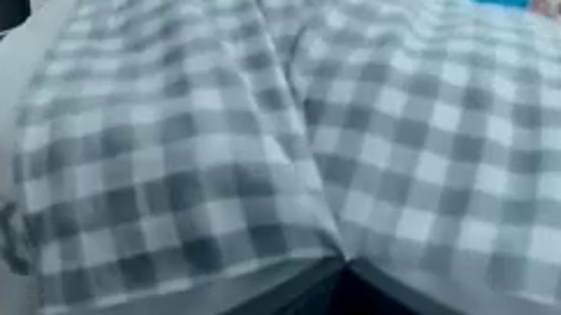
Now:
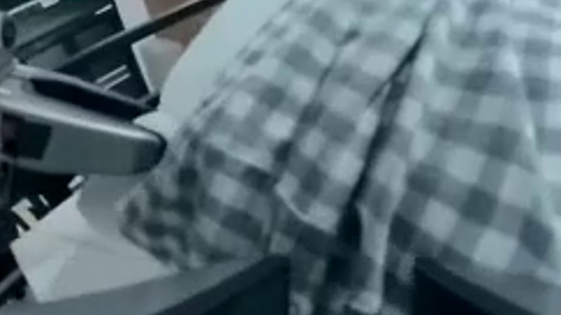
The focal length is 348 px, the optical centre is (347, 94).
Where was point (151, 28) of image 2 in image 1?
out of view
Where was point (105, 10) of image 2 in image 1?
out of view
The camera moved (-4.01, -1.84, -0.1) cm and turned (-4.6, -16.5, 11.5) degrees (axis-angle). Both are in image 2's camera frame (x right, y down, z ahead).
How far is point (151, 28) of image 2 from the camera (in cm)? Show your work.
Match in image 1: out of view, so can't triangulate
Estimated depth: about 76.6 cm
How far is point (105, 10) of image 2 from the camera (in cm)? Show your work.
Match in image 1: out of view, so can't triangulate
Estimated depth: about 570.4 cm
